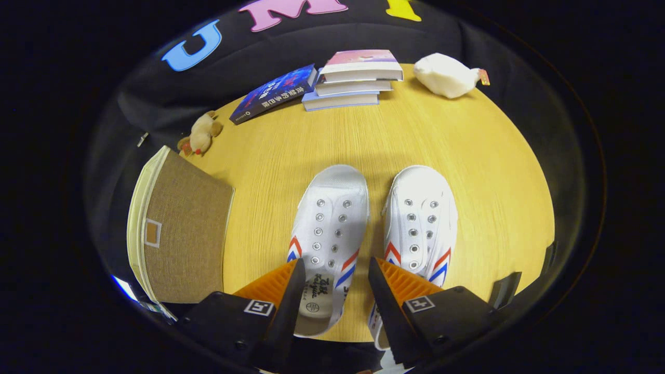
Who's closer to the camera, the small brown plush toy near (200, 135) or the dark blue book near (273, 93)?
It looks like the dark blue book is nearer.
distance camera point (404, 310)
Maybe 0.062 metres.
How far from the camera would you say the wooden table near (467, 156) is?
About 0.207 metres from the camera.
